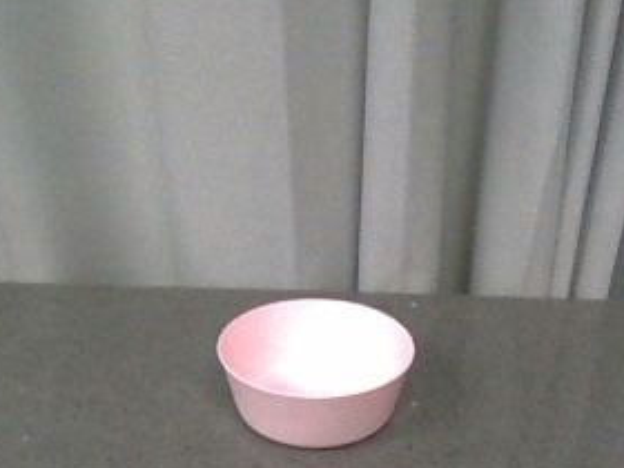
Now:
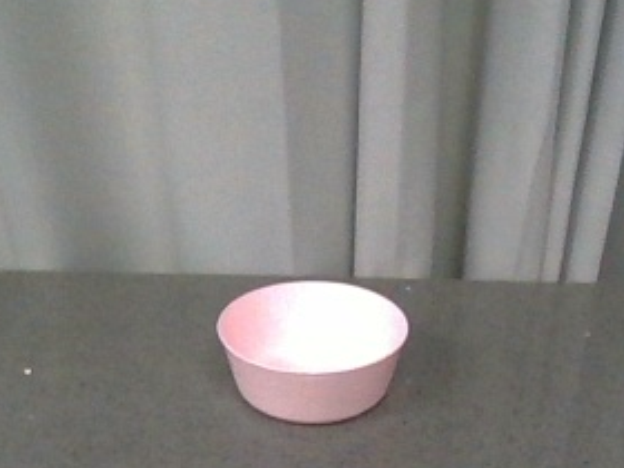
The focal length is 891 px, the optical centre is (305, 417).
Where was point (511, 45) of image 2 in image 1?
[522, 56]
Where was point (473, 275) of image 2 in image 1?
[480, 291]
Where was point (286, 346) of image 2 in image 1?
[288, 367]
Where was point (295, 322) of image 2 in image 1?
[298, 342]
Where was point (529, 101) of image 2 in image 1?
[539, 114]
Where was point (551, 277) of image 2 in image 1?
[560, 293]
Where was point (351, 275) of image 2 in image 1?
[355, 289]
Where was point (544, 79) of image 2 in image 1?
[556, 91]
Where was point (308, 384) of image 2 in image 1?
[311, 407]
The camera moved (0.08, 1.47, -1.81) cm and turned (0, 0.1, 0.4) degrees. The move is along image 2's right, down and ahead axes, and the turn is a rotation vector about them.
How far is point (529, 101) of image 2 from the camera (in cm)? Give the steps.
Match in image 1: (539, 114)
Lens distortion: small
Corrected for the turn = (539, 114) rotated by (0, -0.1, -0.4) degrees = (535, 113)
Disparity in y = 113 − 101 = 12 px
Pixels from centre = 113 − 417 = -304 px
Depth = (focal length × move down − pixels from centre × move ahead) ÷ disparity = (891 × 1.47 − (-304) × (-1.81)) ÷ 12 = (1309.77 − 550.24) ÷ 12 = 759.53 ÷ 12 = 63.3 cm
